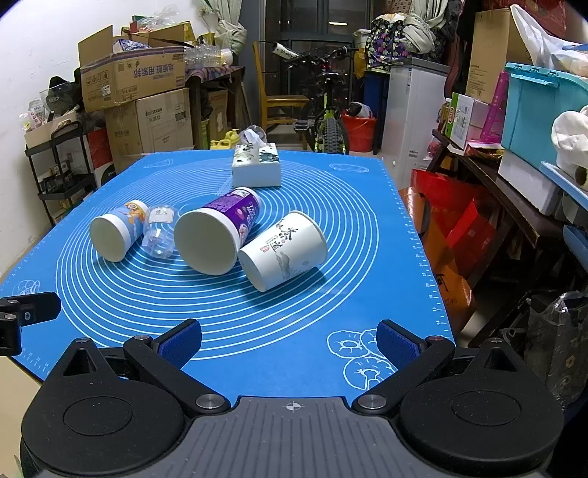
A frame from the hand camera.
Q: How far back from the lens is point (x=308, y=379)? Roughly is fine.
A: 21 cm
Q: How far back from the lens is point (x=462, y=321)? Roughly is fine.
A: 66 cm
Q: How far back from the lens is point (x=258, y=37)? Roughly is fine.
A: 179 cm
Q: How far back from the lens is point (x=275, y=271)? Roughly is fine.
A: 27 cm
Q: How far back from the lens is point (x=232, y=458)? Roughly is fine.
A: 4 cm
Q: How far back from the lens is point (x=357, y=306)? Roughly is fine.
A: 28 cm
